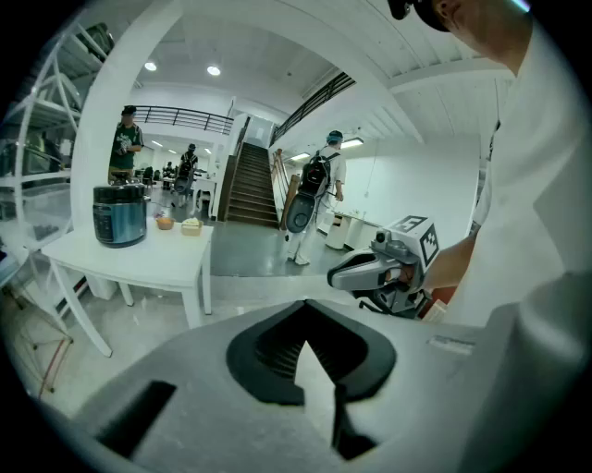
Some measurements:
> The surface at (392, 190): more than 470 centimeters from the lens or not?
No.
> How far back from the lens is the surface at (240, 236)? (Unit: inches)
About 89.0 inches.
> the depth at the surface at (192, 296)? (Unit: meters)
About 0.416 meters.
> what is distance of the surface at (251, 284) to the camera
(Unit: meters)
About 1.303 meters.
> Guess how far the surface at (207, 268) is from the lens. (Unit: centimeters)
About 90.2 centimeters.
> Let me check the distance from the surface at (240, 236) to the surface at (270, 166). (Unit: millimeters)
About 3487 millimeters.
